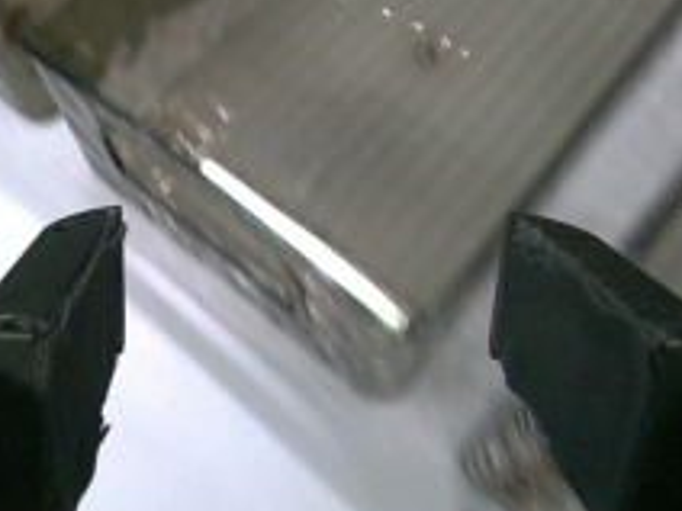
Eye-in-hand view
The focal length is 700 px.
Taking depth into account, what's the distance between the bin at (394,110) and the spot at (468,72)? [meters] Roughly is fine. 0.04
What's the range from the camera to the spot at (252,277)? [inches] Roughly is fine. 9
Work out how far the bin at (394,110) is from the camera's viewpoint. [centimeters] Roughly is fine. 28
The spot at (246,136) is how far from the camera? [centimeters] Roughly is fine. 28
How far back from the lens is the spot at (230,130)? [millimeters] 277
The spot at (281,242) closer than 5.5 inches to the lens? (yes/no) No
